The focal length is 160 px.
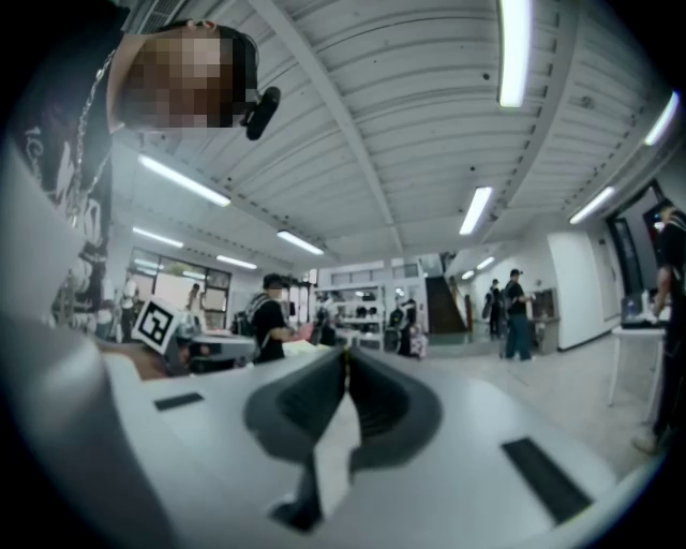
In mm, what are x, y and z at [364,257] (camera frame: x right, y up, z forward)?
(503, 364, 4705)

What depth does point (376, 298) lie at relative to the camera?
393.1cm

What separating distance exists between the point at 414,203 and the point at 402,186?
1.628ft

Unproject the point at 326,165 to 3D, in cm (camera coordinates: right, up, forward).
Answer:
(-26.2, 127.3, 175.7)

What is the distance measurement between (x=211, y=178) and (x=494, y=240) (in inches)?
227.16

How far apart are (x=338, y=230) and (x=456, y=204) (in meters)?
2.336

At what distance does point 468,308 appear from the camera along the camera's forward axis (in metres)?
4.681

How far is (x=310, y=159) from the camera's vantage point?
164.6 cm

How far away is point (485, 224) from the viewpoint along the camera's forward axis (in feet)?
9.257

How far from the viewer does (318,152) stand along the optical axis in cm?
157.0

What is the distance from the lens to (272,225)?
9.004 ft

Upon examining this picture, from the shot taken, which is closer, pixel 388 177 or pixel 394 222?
pixel 388 177

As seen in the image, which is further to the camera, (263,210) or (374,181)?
(263,210)

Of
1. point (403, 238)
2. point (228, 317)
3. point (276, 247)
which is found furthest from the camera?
point (228, 317)

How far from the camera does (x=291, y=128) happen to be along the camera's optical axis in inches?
49.03

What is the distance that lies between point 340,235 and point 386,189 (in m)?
1.533

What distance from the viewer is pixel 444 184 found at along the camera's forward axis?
197.3 centimetres

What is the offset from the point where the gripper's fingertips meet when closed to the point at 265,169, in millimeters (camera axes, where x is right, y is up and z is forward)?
(-1037, 1322, 1615)

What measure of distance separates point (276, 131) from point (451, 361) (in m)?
4.855

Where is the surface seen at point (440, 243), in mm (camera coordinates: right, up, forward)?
(2390, 683, 3839)

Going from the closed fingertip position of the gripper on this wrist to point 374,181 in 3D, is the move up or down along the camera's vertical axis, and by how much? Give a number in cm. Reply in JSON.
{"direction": "up", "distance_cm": 109.9}

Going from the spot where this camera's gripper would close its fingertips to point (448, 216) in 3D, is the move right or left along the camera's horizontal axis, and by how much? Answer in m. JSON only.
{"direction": "right", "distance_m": 1.809}

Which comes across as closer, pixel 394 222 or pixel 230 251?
pixel 394 222

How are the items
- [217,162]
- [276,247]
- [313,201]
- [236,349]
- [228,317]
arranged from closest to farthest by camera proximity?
[236,349], [217,162], [313,201], [276,247], [228,317]

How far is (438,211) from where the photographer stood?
103.45 inches

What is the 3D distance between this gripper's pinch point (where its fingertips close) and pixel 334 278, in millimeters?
5313

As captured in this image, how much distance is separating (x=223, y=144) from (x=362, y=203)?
2075 millimetres
